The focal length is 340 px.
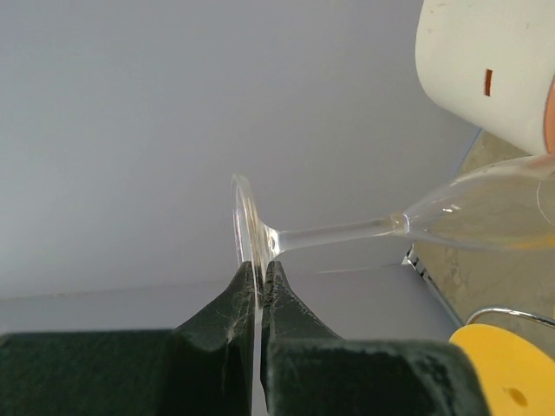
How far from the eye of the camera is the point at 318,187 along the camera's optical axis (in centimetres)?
57.4

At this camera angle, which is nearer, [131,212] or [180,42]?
[180,42]

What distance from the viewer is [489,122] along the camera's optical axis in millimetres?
304

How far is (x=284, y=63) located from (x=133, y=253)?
1.270 feet

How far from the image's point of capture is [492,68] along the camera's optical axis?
0.867 feet

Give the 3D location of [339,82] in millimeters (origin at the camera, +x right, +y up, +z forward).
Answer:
(79, 176, 461)

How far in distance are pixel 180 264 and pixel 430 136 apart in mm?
486

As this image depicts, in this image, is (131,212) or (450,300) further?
(450,300)

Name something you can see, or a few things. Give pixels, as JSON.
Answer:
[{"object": "wine glass", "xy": [339, 232]}]

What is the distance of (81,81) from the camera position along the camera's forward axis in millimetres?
387

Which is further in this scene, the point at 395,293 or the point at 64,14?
the point at 395,293

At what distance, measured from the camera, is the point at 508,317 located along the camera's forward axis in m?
0.524

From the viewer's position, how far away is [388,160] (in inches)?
22.46

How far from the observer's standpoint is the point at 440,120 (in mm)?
540

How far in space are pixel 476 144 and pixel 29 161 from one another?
2.201ft

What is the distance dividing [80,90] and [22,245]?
0.270 metres

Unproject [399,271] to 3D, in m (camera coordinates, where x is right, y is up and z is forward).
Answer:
(0.266, -0.138, 0.762)

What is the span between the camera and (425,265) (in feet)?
2.298
